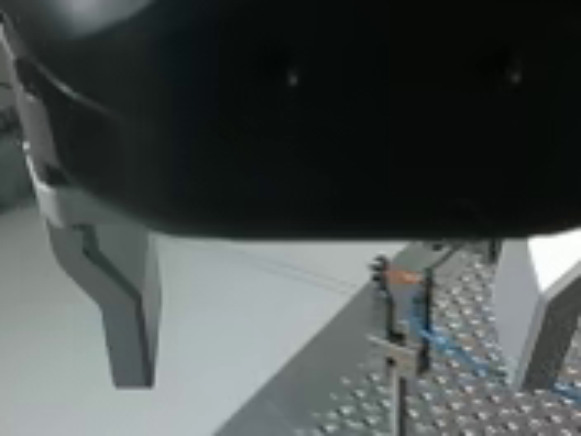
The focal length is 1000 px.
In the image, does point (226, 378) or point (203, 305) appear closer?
point (226, 378)

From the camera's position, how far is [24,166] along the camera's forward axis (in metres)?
2.424

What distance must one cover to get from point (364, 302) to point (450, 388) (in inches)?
4.63

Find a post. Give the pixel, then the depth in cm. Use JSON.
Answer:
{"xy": [401, 431], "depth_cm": 56.0}

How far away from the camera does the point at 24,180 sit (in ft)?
8.010

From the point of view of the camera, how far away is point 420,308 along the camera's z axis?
0.507 m

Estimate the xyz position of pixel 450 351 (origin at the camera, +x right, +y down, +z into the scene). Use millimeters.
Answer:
(113, 95, 709)

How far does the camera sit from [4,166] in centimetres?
233.8

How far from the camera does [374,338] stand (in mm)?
526

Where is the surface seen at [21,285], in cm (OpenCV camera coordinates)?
(-56.5, 14.1, 208.3)

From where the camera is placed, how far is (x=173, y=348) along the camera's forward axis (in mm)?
1863

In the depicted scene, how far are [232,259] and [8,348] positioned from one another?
50.1 centimetres

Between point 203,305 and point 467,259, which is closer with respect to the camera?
point 467,259

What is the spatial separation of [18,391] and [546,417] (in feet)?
4.358

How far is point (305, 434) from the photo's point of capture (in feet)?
2.121

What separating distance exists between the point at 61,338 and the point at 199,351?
0.282 metres

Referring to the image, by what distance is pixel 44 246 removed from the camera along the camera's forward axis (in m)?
2.215
